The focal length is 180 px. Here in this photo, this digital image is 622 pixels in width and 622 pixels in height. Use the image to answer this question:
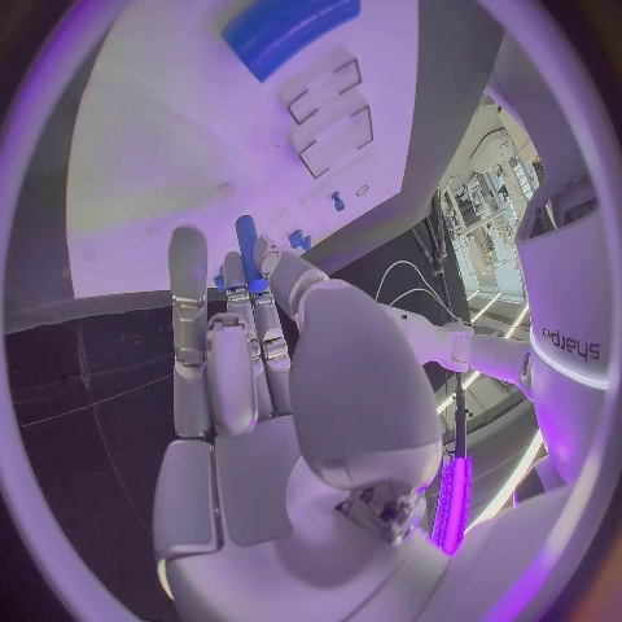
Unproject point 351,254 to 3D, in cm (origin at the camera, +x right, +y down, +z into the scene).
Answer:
(17.7, -16.8, 62.7)

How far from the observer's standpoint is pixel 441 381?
112.1cm

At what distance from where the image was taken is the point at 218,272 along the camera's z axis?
0.888ft

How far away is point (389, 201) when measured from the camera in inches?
12.69

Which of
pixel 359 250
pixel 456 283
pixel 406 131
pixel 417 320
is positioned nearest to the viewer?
pixel 406 131

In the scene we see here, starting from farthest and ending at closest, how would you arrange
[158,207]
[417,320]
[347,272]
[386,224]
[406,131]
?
1. [347,272]
2. [386,224]
3. [417,320]
4. [406,131]
5. [158,207]

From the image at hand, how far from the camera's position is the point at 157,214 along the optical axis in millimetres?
113

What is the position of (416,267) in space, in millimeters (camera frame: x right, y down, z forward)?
(497, -153, 673)

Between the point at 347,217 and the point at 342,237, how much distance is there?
10.6 cm

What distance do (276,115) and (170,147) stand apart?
78 mm

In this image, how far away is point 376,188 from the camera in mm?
252

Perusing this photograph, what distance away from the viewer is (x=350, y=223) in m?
0.354

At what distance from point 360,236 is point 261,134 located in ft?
1.366

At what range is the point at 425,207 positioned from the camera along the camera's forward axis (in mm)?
470

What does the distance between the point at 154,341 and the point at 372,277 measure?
3.323 ft

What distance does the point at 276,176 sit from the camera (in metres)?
0.157

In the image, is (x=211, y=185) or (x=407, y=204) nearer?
(x=211, y=185)

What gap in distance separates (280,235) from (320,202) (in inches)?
2.96

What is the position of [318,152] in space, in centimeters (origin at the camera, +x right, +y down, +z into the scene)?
(1.2, -10.9, 12.7)

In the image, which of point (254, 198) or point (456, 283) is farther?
point (456, 283)

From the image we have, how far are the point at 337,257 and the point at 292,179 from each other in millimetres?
416

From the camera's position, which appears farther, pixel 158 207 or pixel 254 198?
pixel 254 198

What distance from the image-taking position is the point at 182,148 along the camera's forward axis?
0.084m
